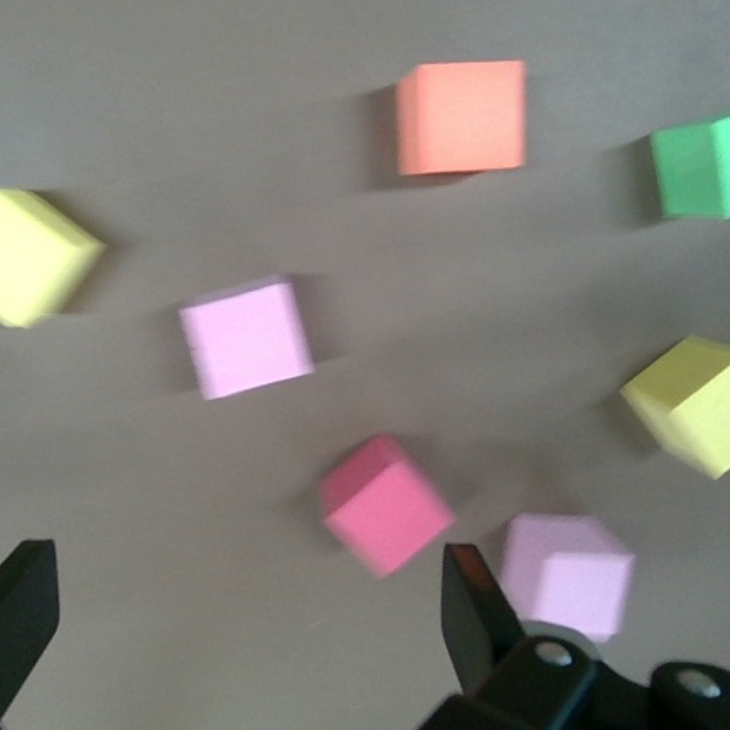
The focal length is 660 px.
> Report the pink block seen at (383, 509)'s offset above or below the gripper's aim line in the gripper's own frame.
down by 8.0 cm
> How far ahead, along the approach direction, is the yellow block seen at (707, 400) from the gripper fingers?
approximately 26.5 cm
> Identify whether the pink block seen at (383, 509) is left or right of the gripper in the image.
right
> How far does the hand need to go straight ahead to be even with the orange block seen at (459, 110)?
approximately 23.9 cm
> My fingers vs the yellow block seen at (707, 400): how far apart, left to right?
right by 28.5 cm
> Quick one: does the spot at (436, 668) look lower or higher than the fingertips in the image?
lower
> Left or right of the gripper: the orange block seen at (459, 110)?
right
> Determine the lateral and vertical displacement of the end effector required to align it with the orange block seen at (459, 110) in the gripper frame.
right by 11.0 cm and up by 17.4 cm
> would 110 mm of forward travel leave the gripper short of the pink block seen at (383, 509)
yes
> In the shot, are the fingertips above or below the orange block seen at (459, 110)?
below
